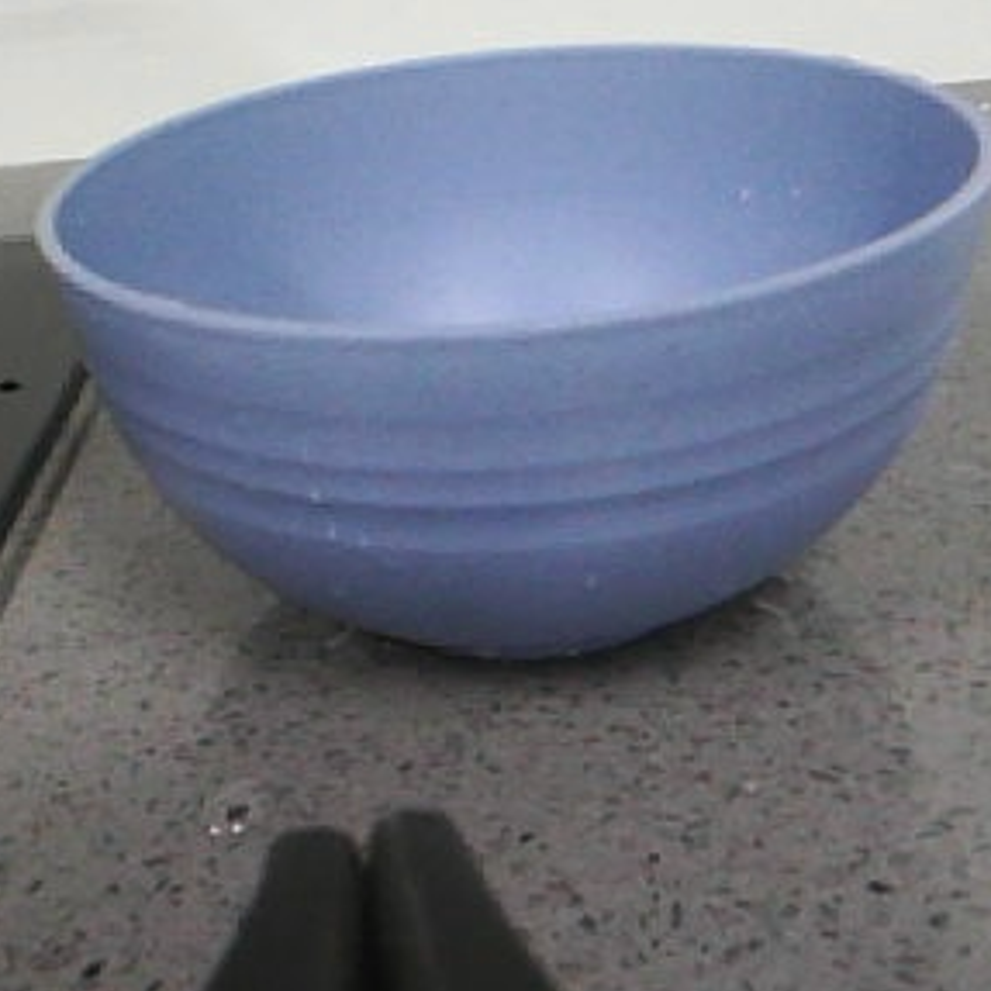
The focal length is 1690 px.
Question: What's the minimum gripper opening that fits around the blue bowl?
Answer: 121 millimeters.

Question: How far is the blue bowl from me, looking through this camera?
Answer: 203 millimeters.

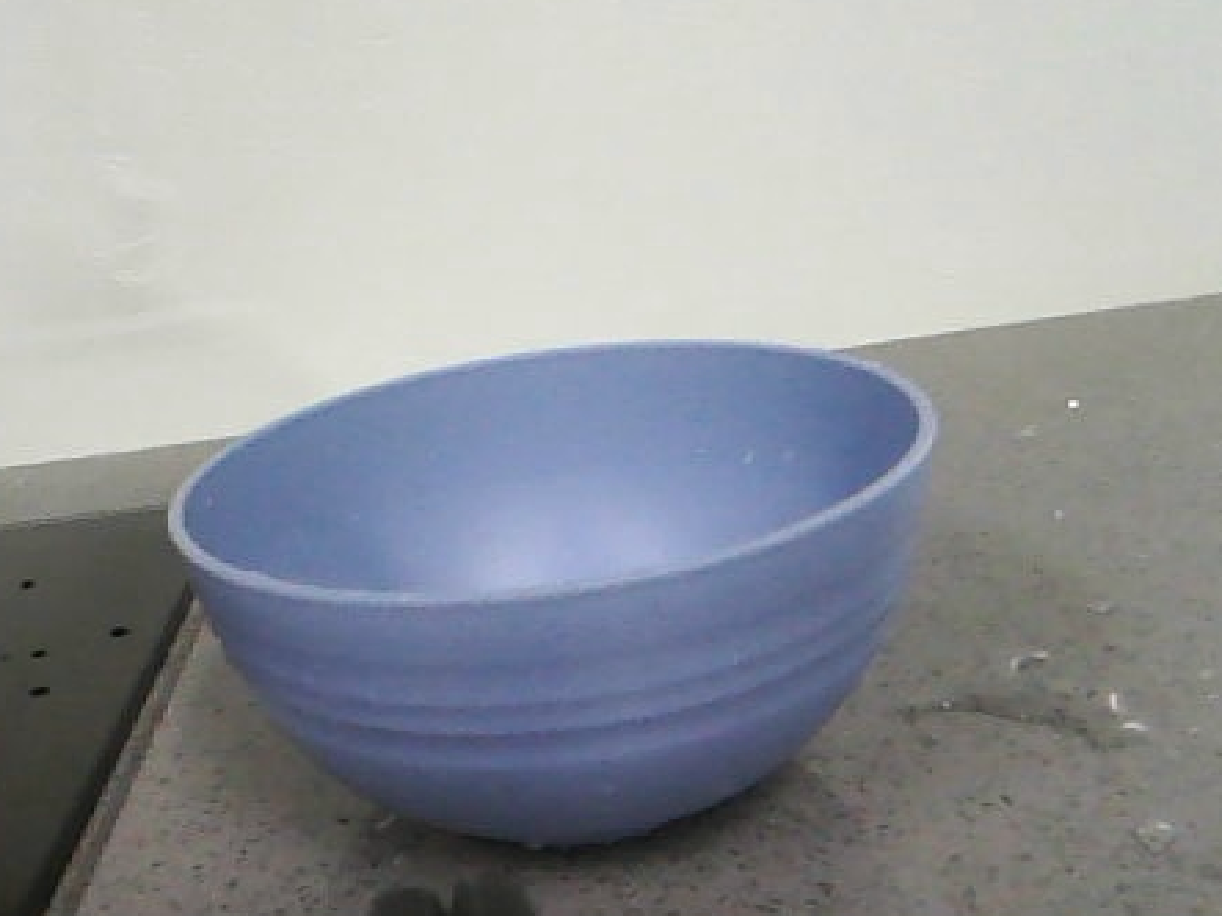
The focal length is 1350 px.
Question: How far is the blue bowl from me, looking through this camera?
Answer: 208 millimeters.

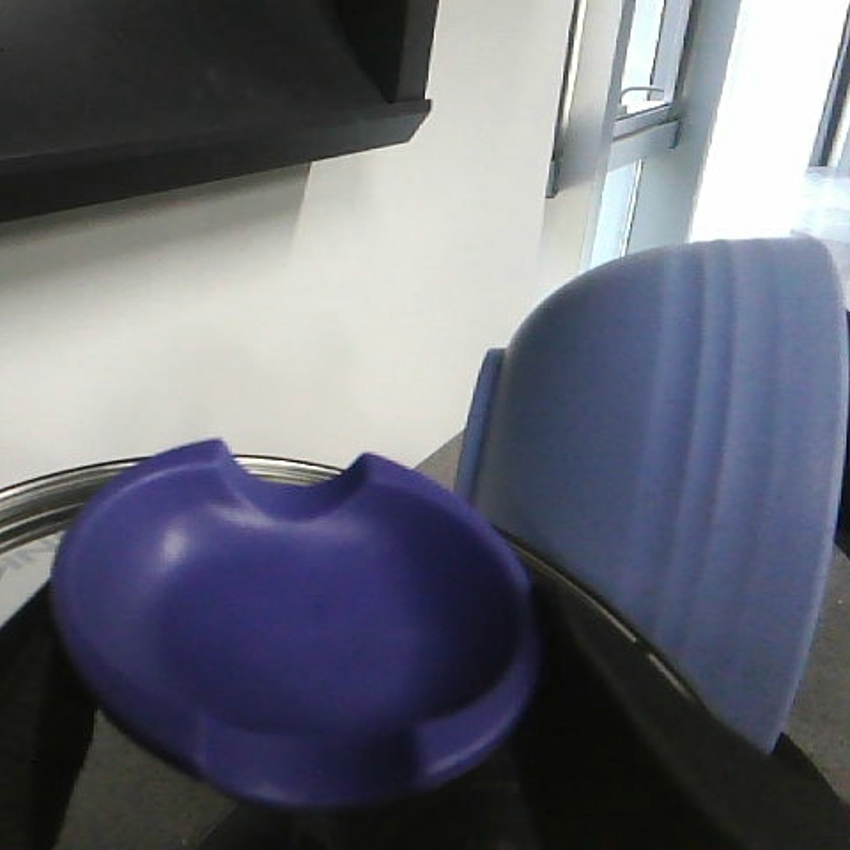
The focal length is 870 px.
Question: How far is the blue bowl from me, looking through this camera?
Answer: 109 millimeters.

